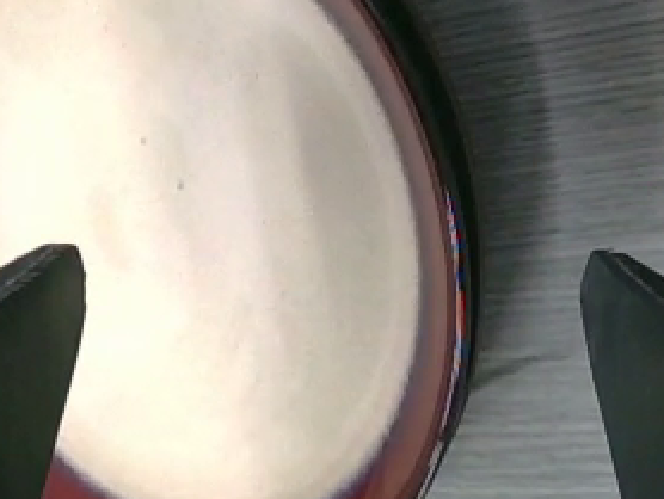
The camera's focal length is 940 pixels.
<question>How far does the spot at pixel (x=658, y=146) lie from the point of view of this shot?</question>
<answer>Approx. 21.2 cm</answer>
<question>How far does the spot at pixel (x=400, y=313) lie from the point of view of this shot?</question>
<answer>Approx. 21.1 cm</answer>
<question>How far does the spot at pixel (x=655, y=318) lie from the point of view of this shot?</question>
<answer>Approx. 11.6 cm</answer>
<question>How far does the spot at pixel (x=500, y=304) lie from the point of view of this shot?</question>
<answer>Approx. 24.0 cm</answer>
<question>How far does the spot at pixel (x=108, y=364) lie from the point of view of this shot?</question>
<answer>Approx. 27.3 cm</answer>
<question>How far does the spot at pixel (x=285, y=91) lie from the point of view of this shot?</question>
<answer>Approx. 21.3 cm</answer>
